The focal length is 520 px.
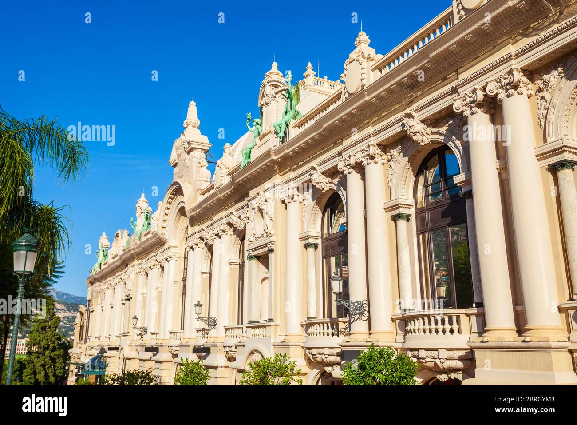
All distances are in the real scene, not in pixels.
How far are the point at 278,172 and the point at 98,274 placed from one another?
42545mm

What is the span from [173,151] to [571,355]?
32160 millimetres

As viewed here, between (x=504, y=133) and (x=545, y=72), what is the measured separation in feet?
5.73

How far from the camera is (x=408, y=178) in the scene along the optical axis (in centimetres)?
1689

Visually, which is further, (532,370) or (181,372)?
(181,372)

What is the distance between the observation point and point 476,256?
14078mm

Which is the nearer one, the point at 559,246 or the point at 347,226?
the point at 559,246

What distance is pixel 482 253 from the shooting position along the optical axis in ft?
42.5

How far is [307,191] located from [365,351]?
806 centimetres

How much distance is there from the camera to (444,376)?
13734mm

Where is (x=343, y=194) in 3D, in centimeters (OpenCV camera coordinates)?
(205, -68, 1934)

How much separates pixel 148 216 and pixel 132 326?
9417 millimetres

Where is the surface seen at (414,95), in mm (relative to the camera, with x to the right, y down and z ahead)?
(3912, -3622, 16234)

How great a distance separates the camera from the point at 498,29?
13.3m

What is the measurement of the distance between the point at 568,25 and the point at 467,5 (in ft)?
9.83

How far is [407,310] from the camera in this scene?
1588 centimetres

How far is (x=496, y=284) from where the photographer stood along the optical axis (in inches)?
492

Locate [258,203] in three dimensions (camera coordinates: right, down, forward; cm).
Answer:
(-140, -42, 2411)

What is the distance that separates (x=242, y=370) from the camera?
2247 centimetres

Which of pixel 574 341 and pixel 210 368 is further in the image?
pixel 210 368

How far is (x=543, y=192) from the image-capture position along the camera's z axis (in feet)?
40.8
